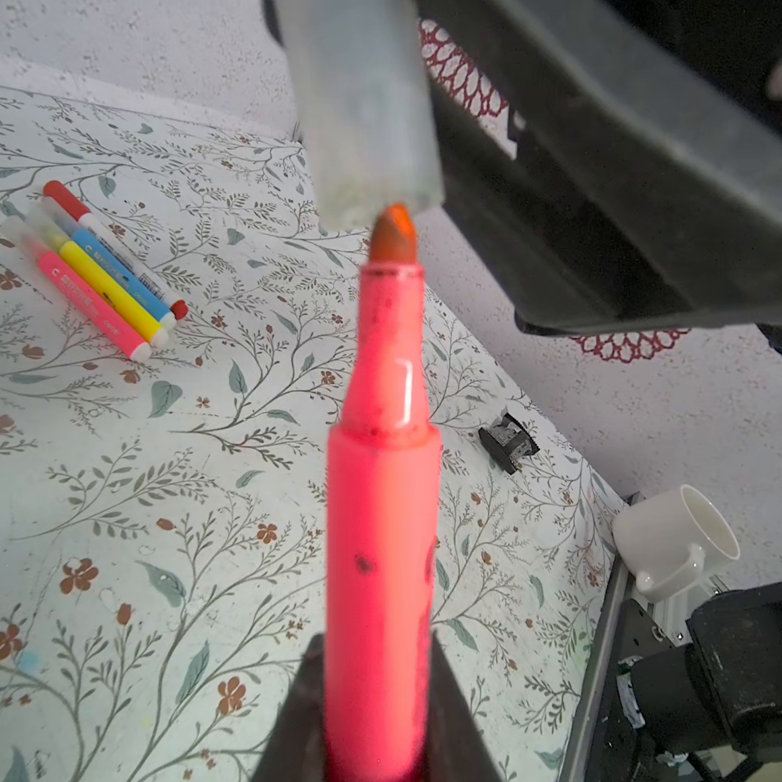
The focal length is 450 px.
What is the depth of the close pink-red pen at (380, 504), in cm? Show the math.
Actual size ≈ 1.4 cm
Edge pixels: (326, 504), (437, 506)
Apparent size = √((437 - 326)² + (506 - 504)²) = 111 px
Distance = focal length · actual size / apparent size = 450 · 1.4 / 111 = 5.7 cm
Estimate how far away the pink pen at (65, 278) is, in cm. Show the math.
Actual size ≈ 13.9 cm
Edge pixels: (5, 220), (147, 358)
Apparent size = √((147 - 5)² + (358 - 220)²) = 198 px
Distance = focal length · actual size / apparent size = 450 · 13.9 / 198 = 31.6 cm
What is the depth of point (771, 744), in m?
0.29
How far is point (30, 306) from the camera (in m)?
0.30
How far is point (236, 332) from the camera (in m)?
0.40
